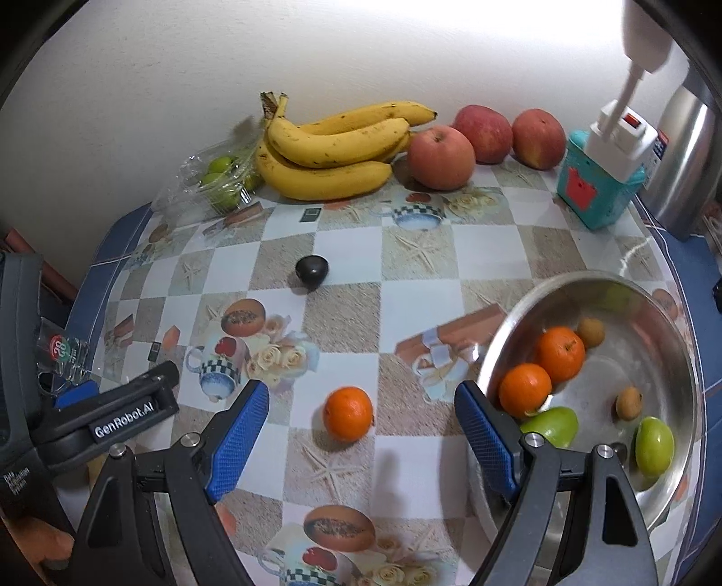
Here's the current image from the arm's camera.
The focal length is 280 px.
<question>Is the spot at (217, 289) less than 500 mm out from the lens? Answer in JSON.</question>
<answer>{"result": true}</answer>
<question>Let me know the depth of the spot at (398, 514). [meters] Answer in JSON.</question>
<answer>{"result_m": 0.153}</answer>
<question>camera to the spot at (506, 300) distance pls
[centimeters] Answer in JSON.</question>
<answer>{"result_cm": 20.4}</answer>
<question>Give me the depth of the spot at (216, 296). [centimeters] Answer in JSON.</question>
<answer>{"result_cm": 27.0}</answer>
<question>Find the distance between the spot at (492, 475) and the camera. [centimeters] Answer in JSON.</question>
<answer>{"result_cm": 7.1}</answer>
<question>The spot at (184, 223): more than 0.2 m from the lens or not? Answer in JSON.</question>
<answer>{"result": true}</answer>
